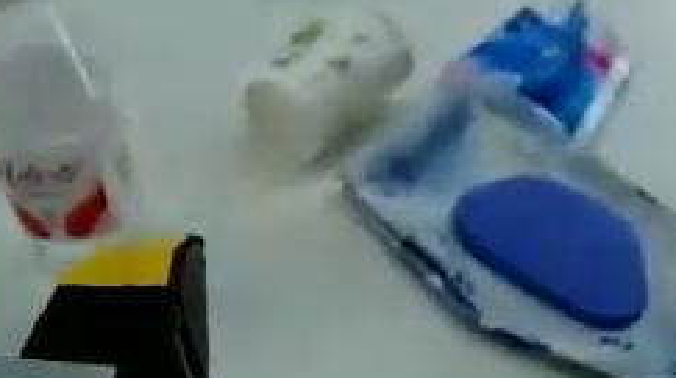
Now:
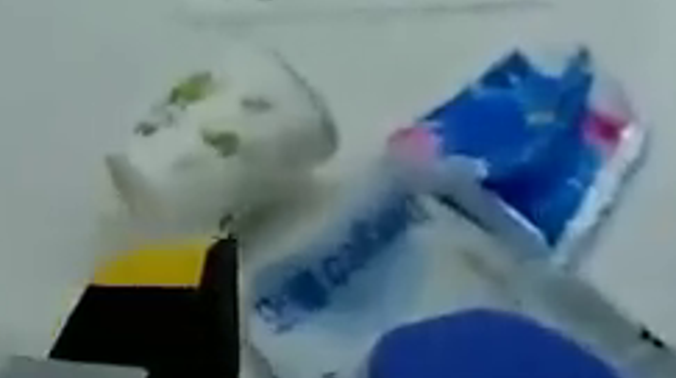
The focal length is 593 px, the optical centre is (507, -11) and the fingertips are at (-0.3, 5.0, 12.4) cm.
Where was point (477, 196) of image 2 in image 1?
[514, 101]
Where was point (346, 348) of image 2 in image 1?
[437, 204]
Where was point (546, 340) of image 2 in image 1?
[574, 196]
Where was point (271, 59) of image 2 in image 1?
[364, 9]
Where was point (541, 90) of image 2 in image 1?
[547, 34]
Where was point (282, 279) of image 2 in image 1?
[383, 162]
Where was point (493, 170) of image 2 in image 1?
[526, 82]
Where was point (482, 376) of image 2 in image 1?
[532, 218]
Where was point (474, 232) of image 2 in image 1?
[512, 126]
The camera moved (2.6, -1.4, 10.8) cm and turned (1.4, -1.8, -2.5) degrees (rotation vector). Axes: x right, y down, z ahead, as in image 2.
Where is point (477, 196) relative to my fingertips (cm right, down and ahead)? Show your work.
Same point in image 1: (514, 101)
Lens distortion: too large to triangulate
Depth by eye ≈ 24.7 cm
Right of the camera ≈ -1.3 cm
Down from the camera ≈ 9.0 cm
From the fingertips = (right, down, depth) − fingertips = (-1.3, 9.0, 24.7) − (-0.3, 5.0, 12.4) = (-1.0, 4.0, 12.3) cm
Between the fingers? no
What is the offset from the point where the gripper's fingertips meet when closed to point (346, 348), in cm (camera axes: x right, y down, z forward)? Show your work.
Same point in image 1: (437, 204)
Lens distortion: too large to triangulate
Depth by eye ≈ 18.1 cm
Right of the camera ≈ -5.9 cm
Down from the camera ≈ 13.1 cm
From the fingertips = (right, down, depth) − fingertips = (-5.9, 13.1, 18.1) − (-0.3, 5.0, 12.4) = (-5.6, 8.1, 5.7) cm
Between the fingers? no
